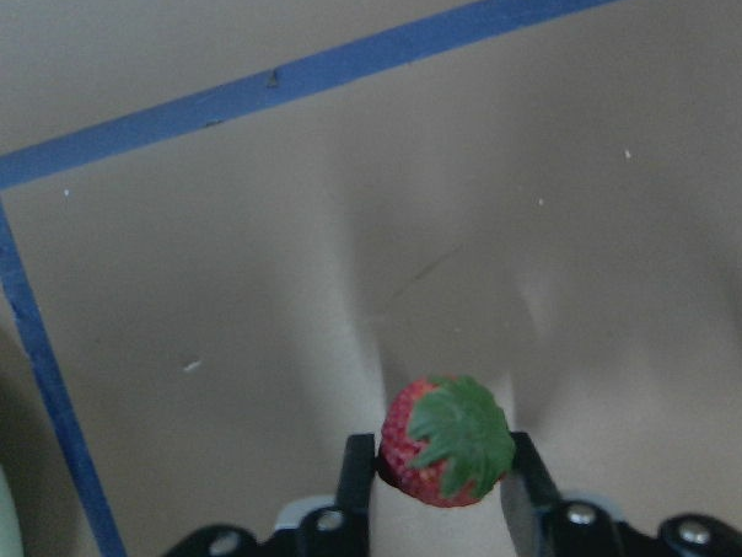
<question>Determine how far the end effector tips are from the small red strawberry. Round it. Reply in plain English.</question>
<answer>3 cm away.</answer>
